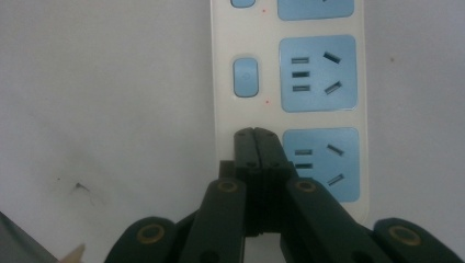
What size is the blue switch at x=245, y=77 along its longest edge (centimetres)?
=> 1.8
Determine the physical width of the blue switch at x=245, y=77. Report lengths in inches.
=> 0.4
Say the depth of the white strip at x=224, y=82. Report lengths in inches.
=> 4.4
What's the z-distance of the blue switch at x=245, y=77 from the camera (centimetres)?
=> 10.9
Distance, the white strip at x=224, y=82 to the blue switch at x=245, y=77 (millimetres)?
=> 10
